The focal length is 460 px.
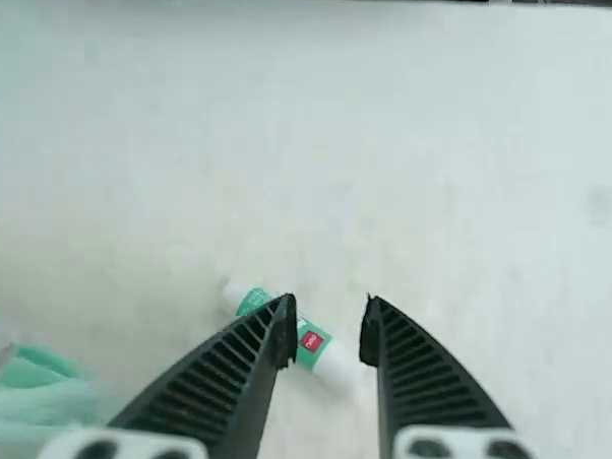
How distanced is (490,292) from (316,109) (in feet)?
0.620

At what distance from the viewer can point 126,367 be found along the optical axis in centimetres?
26.8

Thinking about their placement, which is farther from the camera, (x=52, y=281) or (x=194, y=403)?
(x=52, y=281)

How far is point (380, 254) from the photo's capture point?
0.302 m

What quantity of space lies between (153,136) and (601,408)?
346 mm

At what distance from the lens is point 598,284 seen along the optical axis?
0.967 feet

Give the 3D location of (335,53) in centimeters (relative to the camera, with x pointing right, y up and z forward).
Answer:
(2.6, 15.2, 39.8)

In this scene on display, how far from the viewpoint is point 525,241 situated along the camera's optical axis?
30.9 centimetres

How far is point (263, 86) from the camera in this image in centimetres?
37.7

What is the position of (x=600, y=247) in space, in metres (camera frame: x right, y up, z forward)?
(0.201, -0.012, 0.307)

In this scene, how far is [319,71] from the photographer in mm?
386

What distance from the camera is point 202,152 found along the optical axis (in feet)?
1.118

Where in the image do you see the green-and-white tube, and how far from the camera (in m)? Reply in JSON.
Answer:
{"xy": [320, 352], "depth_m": 0.258}

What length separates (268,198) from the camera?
1.044 feet

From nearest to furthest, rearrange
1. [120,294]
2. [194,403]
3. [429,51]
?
[194,403]
[120,294]
[429,51]

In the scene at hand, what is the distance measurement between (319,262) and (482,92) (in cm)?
20.3

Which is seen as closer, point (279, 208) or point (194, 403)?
point (194, 403)

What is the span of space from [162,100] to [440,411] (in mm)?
347
